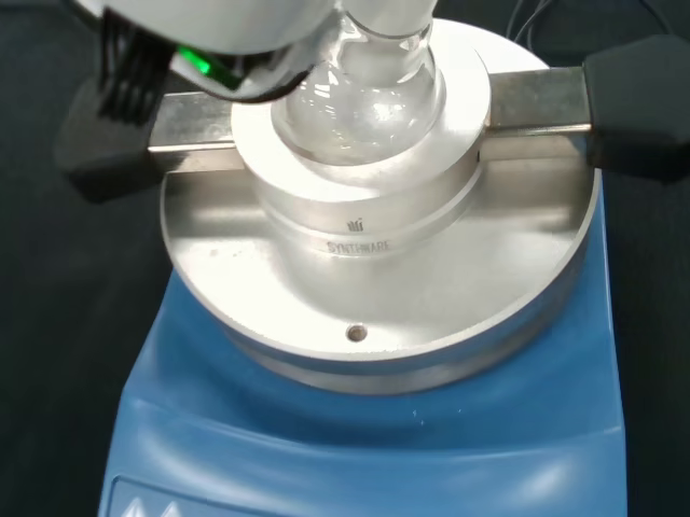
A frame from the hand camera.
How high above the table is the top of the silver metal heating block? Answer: approximately 118 mm
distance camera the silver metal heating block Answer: approximately 194 mm
